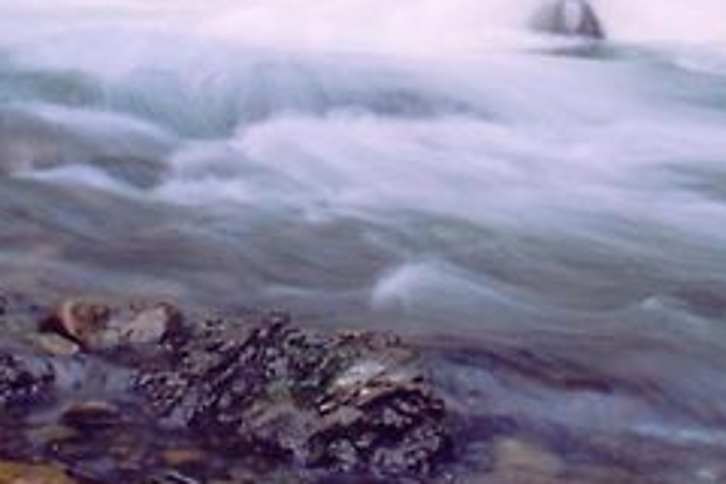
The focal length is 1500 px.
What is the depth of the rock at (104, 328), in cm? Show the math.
Edge pixels: (43, 322), (181, 329)
Actual size ≈ 31.7 cm
Size in the image = √((181 − 43)² + (329 − 322)²) = 138 px
Depth = focal length × actual size / size in the image = 1500 × 31.7 / 138 = 344.6 cm
